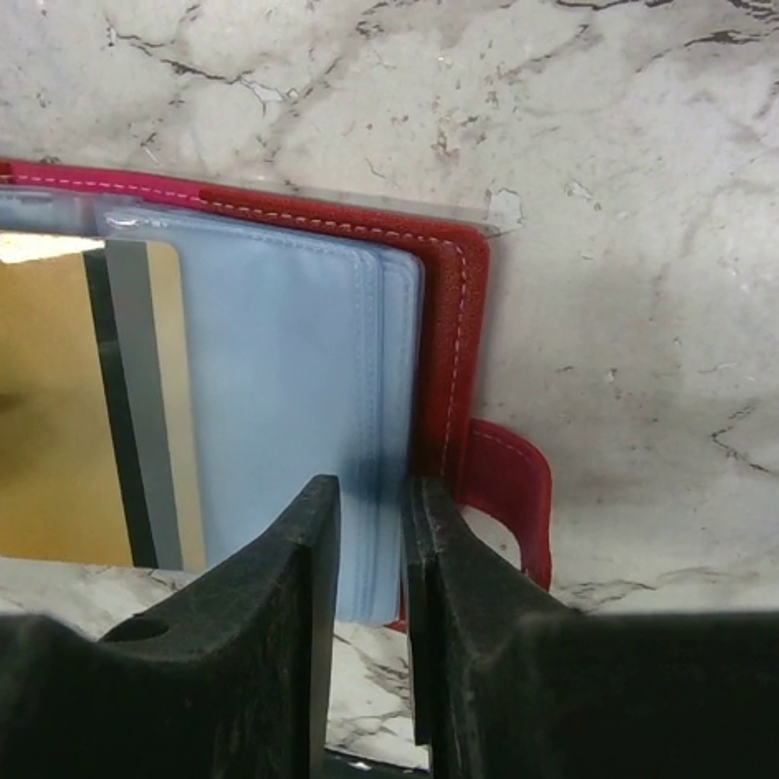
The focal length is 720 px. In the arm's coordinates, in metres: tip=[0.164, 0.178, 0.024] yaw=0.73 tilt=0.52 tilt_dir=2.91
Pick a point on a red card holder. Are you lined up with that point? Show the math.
Red card holder: at (470, 454)
Where the gripper would land: (378, 481)
Gap right in the picture ~ 0.017 m
Gap up in the picture ~ 0.006 m
Picture right, in the arm's axes = (cos(yaw), sin(yaw)) = (cos(0.73), sin(0.73)) = (0.745, 0.667)
Picture up, in the arm's axes = (-sin(yaw), cos(yaw)) = (-0.667, 0.745)
Move = gap right * picture right + gap up * picture up = 0.017 * (0.745, 0.667) + 0.006 * (-0.667, 0.745) = (0.009, 0.016) m
Goal = tip + move = (0.164, 0.178) + (0.009, 0.016) = (0.173, 0.194) m
Length of the move = sqrt(0.009**2 + 0.016**2) = 0.018 m
Lined up (within 0.02 m)? 0.018 < 0.02, so yes
